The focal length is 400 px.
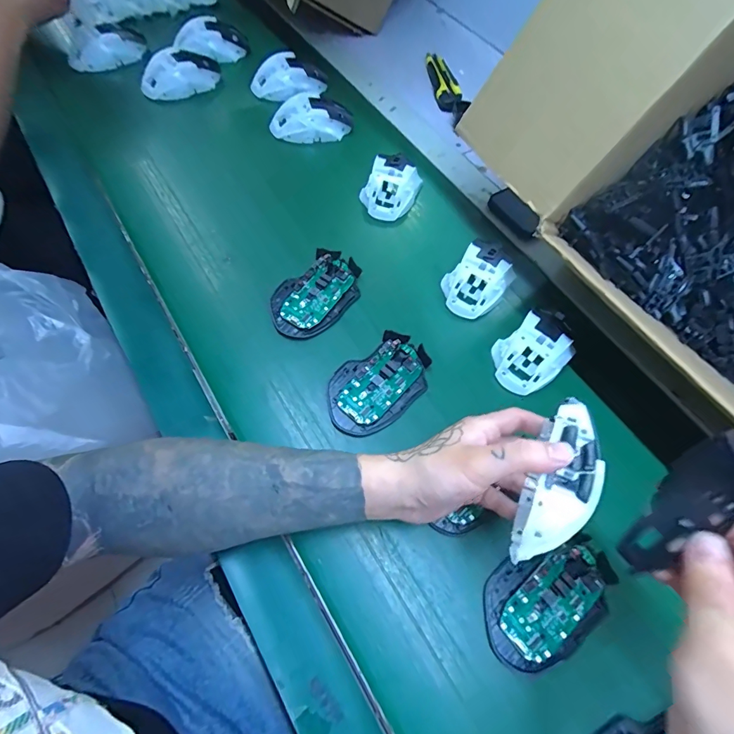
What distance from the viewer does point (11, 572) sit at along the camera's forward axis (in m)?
0.240

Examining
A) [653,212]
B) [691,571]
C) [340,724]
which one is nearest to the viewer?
[691,571]

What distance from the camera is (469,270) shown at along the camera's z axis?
0.446 meters

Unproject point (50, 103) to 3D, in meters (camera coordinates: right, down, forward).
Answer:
(-0.446, -0.372, 0.568)

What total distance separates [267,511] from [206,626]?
232mm

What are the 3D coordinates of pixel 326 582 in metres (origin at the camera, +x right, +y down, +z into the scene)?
(-0.033, 0.175, 0.328)

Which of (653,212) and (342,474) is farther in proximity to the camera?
(653,212)

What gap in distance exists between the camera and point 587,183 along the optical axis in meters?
0.347

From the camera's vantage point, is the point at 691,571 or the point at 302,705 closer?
the point at 691,571

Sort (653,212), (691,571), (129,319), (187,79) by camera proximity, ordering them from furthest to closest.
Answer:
(187,79) → (129,319) → (653,212) → (691,571)

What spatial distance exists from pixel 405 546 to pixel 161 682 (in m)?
0.280

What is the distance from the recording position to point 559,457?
0.805 feet

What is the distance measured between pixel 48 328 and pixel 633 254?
0.611 m

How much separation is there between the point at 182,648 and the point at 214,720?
71mm

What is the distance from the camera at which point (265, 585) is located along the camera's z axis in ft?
1.051

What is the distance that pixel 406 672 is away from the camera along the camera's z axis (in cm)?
30.8

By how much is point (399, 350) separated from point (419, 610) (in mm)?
230

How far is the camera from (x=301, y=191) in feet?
2.143

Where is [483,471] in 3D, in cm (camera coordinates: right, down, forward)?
(7.4, 6.7, 25.7)

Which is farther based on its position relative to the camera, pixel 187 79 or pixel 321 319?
pixel 187 79

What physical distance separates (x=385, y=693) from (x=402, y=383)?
25.0 cm

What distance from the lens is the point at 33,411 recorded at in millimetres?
448

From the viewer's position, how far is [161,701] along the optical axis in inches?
14.89
